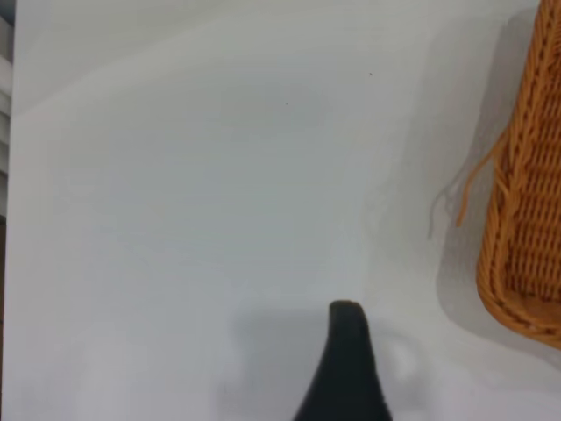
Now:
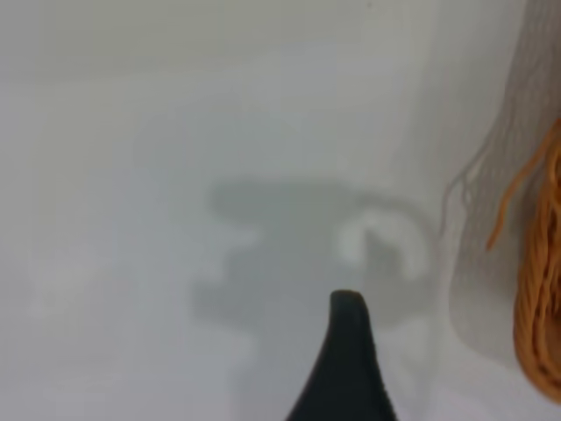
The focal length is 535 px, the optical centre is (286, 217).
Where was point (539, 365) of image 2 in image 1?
[496, 299]
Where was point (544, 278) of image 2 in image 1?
[497, 239]
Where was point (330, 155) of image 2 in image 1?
[342, 176]
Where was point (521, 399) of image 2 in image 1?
[501, 367]
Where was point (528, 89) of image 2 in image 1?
[492, 127]
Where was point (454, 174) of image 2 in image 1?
[438, 189]
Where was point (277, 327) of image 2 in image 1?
[299, 308]
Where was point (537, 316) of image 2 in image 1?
[493, 265]
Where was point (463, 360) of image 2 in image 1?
[451, 335]
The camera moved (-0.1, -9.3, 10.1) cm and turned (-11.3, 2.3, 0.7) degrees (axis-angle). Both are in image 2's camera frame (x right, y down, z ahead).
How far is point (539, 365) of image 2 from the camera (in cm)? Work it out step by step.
Match in image 1: (496, 299)
Lens distortion: small
Without the rotation = (496, 299) rotated by (11.3, -2.3, -0.7) degrees = (470, 190)
Shift in y = 190 - 365 = -175 px
Pixels from centre = 190 - 217 = -27 px
Depth = (focal length × move down - pixels from centre × move ahead) / shift = (535 × (-9.3) - (-27) × 10.1) / (-175) = (-4975.5 - (-272.7)) / (-175) = -4702.8 / (-175) = 26.9 cm
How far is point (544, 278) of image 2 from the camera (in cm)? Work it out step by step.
Match in image 1: (497, 239)
Lens distortion: small
Without the rotation = (497, 239) rotated by (11.3, -2.3, -0.7) degrees = (474, 131)
Shift in y = 131 - 278 = -147 px
Pixels from centre = 131 - 217 = -86 px
Depth = (focal length × move down - pixels from centre × move ahead) / shift = (535 × (-9.3) - (-86) × 10.1) / (-147) = (-4975.5 - (-868.6)) / (-147) = -4106.9 / (-147) = 27.9 cm
